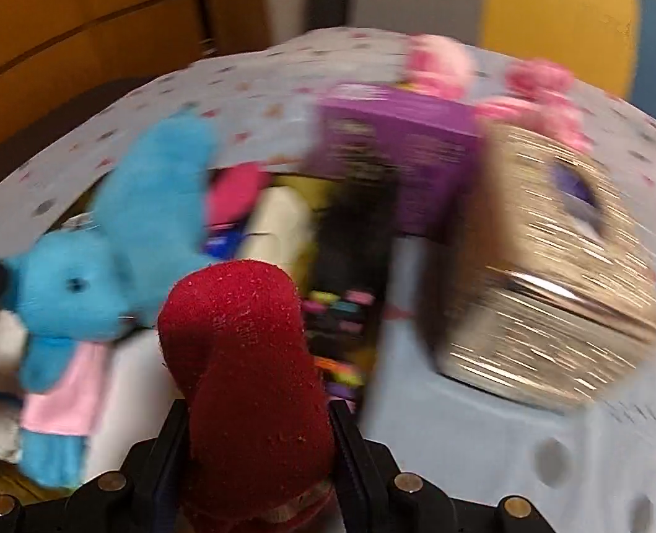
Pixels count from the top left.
Operator: Estimate, in the real 3D scene, the distance from point [355, 142] to point [299, 89]. Roughly is fine.
Robot: Approx. 12in
Operator: Tell me: point [355, 142] or point [555, 256], which is nearer the camera?
Robot: Point [555, 256]
Operator: In this picture, how far from the camera is point [355, 204]? Roughly is fine.
Robot: Approx. 10in
